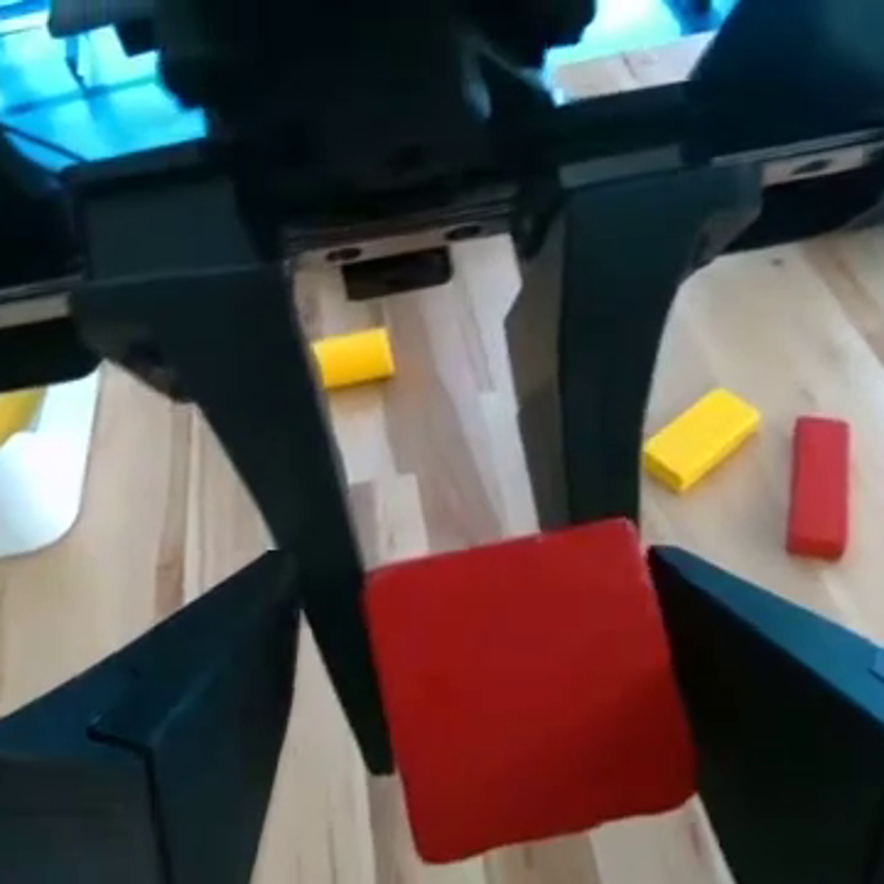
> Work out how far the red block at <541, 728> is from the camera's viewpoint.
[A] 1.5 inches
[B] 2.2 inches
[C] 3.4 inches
C
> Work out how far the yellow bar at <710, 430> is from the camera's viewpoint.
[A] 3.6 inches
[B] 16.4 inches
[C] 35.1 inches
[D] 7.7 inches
B
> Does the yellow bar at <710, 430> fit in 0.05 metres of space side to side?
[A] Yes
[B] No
A
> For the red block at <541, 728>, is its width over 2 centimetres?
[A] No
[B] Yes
B
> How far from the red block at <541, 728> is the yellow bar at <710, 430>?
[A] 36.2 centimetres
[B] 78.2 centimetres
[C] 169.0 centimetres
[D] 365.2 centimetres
A
